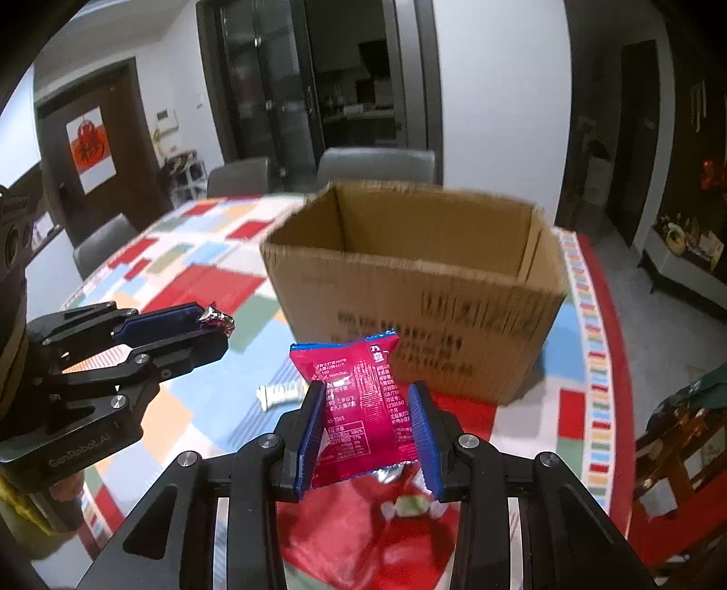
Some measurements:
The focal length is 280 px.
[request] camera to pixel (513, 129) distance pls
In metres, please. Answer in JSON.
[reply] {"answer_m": 0.913}
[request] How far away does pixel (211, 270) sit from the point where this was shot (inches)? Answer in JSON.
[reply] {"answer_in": 19.3}
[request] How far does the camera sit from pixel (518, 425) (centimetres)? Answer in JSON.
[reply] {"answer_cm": 22.7}
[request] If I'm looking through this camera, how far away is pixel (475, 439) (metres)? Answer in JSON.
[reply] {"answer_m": 0.076}
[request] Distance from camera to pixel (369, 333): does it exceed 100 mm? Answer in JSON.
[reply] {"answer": true}
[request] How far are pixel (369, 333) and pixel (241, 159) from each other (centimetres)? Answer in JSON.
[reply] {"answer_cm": 215.0}
